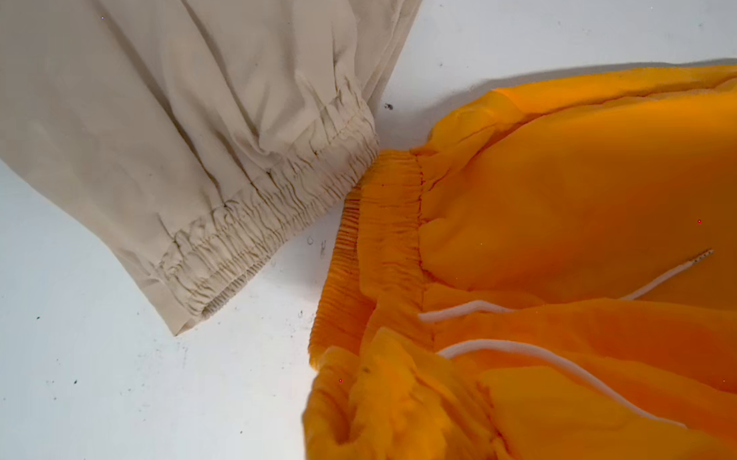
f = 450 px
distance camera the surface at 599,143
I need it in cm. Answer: approximately 31.8 cm
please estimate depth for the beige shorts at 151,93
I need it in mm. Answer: approximately 264 mm
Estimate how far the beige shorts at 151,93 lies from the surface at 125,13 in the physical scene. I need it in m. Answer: approximately 0.044 m
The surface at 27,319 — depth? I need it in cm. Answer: approximately 28.6 cm
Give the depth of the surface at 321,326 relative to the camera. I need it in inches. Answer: approximately 10.6 in
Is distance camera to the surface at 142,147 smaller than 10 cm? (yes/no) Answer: no
